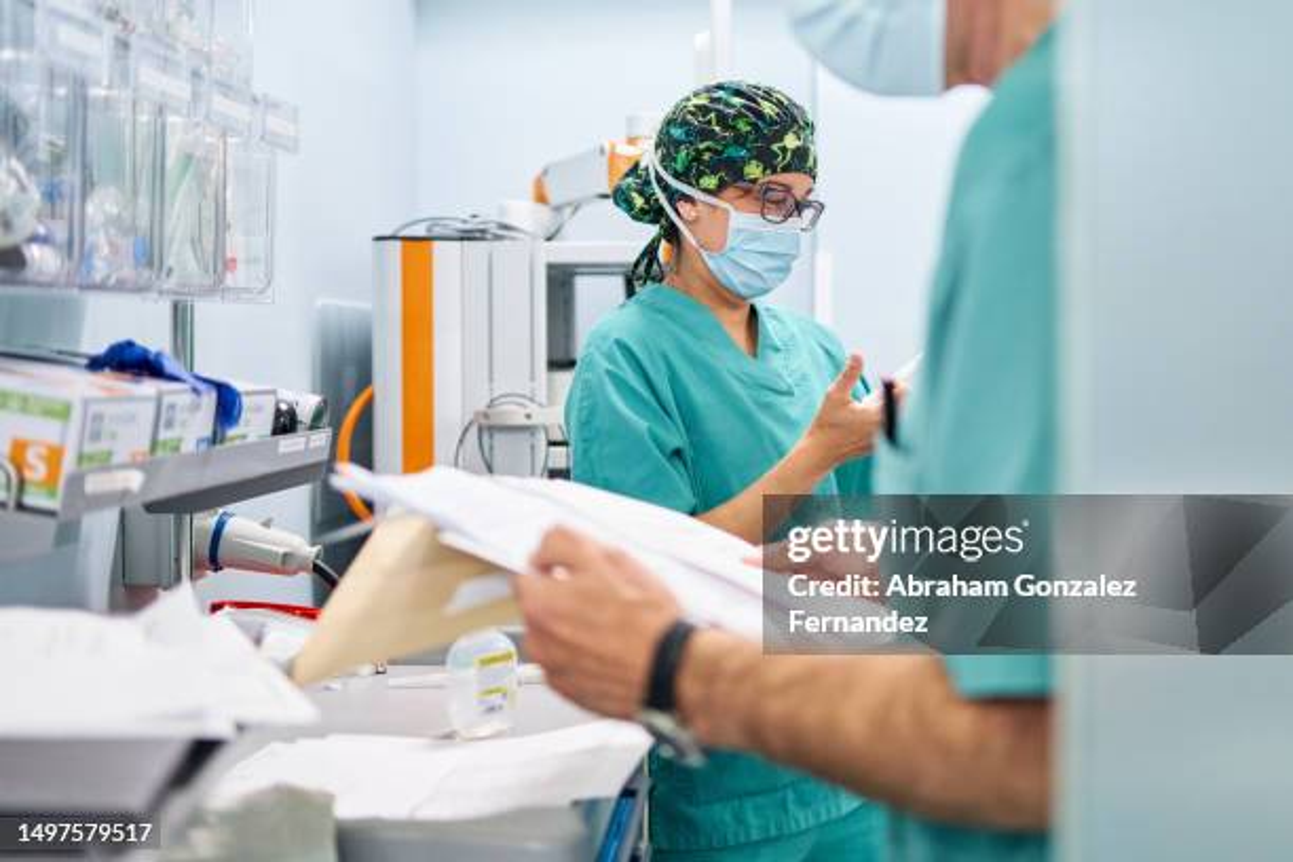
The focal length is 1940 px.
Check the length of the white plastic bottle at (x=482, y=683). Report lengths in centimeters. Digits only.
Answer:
11
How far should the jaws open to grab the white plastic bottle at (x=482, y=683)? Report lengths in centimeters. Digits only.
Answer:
7
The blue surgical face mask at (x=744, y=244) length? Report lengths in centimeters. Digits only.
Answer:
22
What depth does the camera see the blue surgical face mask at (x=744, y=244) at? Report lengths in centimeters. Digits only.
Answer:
231
